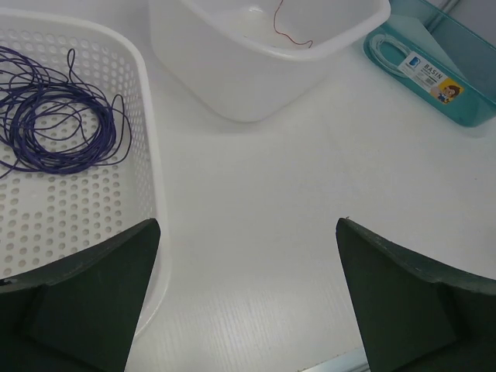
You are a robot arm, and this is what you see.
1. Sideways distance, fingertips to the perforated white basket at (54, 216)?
left by 199 mm
